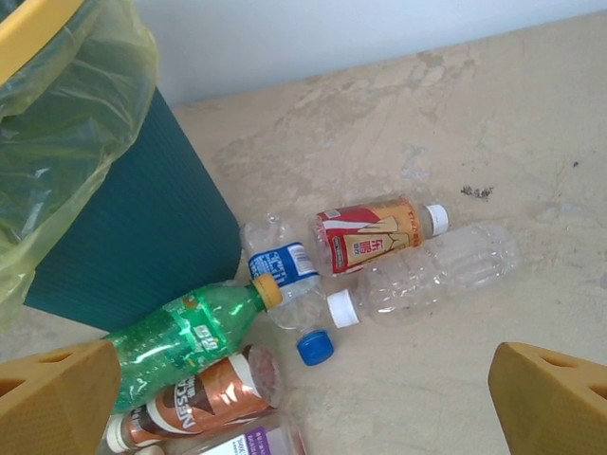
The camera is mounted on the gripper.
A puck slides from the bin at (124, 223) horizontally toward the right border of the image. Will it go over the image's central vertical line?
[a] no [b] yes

[b]

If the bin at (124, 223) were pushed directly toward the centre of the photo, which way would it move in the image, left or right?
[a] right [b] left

[a]

